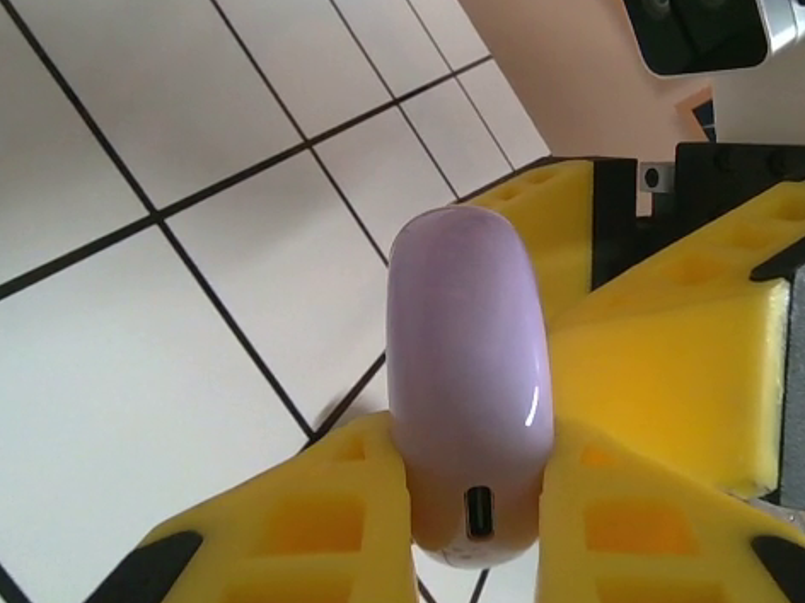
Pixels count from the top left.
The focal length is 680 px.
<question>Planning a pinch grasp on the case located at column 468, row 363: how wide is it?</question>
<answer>0.7 inches</answer>
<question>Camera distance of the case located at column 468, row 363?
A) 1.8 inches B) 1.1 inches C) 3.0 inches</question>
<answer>C</answer>
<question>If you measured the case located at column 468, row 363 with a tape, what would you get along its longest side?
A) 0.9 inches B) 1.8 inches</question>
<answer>B</answer>
